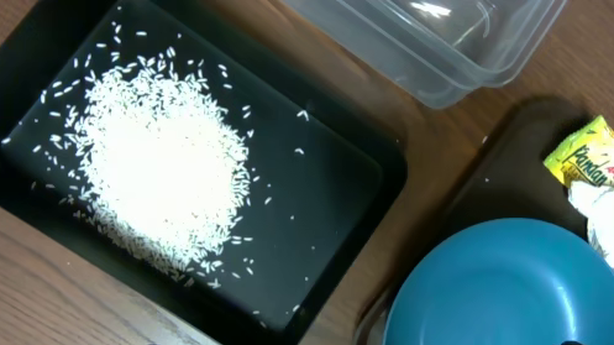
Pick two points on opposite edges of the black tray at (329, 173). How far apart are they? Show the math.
True size ≈ 28.6 cm
Edges: (6, 41), (354, 258)
Apparent size = √((354 − 6)² + (258 − 41)²) = 410 px
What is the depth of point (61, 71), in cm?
29.9
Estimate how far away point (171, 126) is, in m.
0.308
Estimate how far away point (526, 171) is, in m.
0.348
